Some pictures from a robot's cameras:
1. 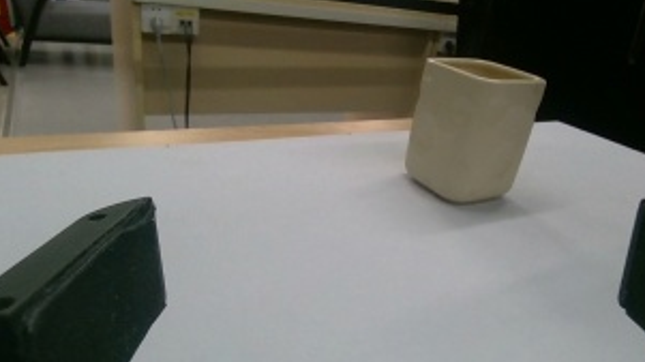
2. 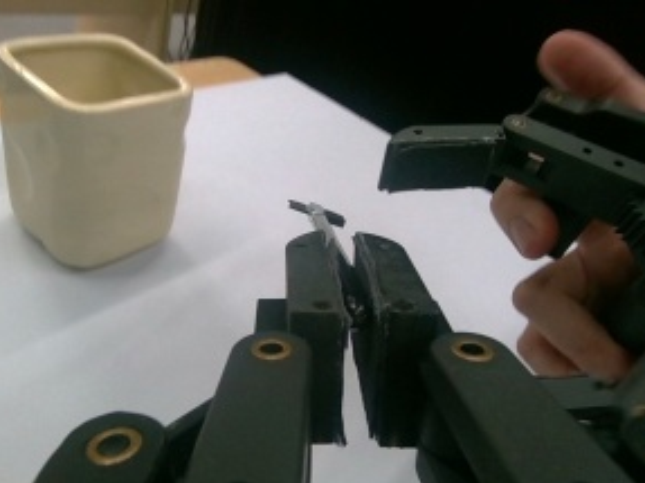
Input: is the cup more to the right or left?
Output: left
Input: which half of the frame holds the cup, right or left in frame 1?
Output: right
